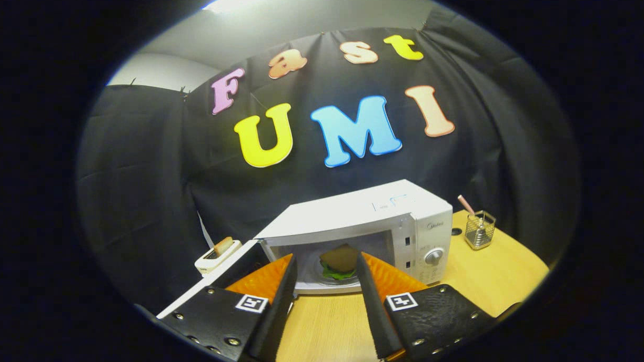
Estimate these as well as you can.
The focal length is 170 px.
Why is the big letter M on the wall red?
The big letter M is actually blue, not red.
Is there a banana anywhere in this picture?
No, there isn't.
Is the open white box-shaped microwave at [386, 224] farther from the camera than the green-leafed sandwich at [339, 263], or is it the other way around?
the green-leafed sandwich
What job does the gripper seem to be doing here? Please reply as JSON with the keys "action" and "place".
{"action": "handling a sandwich-like item", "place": "at the microwave"}
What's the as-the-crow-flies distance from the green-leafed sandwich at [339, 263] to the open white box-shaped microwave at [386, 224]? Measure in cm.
approximately 18.8 cm
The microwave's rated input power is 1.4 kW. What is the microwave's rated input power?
The microwave's rated input power is 1.4 kW.
